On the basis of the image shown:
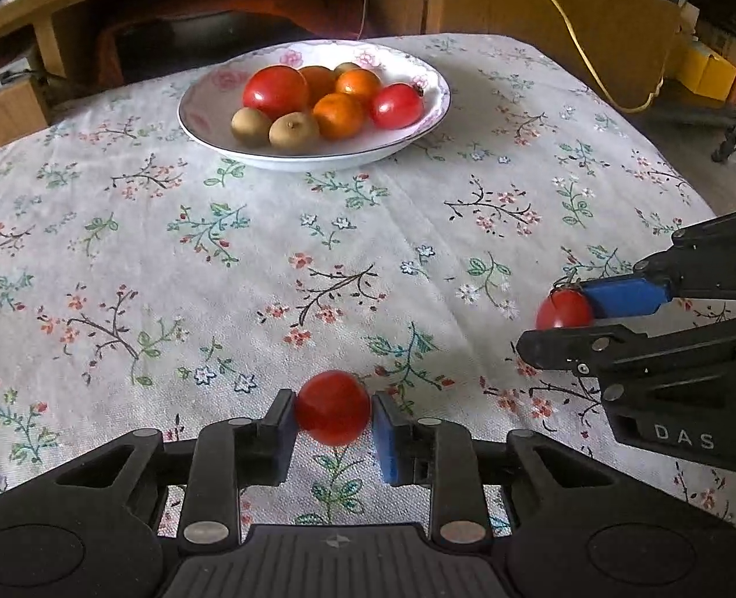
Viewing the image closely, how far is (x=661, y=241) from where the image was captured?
9.10 inches

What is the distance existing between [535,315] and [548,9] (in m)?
0.42

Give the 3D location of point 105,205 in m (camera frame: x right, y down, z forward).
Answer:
(-0.164, -0.060, 0.234)

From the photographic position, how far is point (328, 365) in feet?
0.59

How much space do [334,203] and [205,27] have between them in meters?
0.34

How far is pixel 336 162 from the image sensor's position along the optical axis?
0.722 feet

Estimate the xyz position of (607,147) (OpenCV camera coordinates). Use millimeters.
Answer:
(187, -116, 286)

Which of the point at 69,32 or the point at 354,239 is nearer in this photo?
the point at 354,239

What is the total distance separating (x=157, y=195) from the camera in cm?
24.1

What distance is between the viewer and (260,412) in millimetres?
166

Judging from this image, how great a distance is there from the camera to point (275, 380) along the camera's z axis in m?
0.17

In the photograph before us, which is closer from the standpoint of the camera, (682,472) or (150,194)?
(682,472)

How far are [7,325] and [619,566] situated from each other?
26.1 cm

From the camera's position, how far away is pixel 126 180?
25.0 centimetres

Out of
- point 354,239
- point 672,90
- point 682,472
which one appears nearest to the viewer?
point 682,472

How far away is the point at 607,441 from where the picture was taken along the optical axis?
16.1 centimetres

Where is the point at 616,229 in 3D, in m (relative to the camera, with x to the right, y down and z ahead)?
(0.156, -0.043, 0.237)

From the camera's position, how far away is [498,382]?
7.03 inches

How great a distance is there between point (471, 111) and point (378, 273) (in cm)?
18.1

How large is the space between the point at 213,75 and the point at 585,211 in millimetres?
279

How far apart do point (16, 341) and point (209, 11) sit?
15.49 inches

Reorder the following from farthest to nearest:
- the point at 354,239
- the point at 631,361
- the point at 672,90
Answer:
1. the point at 672,90
2. the point at 354,239
3. the point at 631,361
